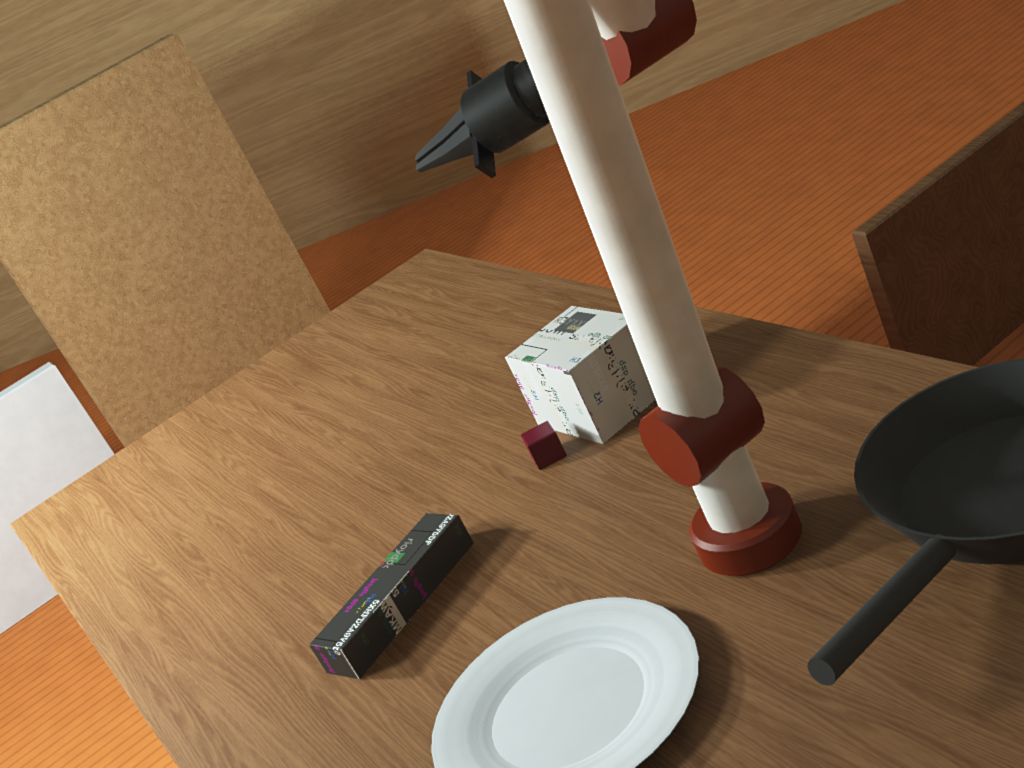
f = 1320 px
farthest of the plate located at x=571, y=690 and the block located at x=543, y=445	block
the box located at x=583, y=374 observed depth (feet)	5
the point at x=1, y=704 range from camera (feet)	9
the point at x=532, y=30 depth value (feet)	3
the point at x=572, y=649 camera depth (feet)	4
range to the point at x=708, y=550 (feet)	4
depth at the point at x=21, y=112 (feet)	15
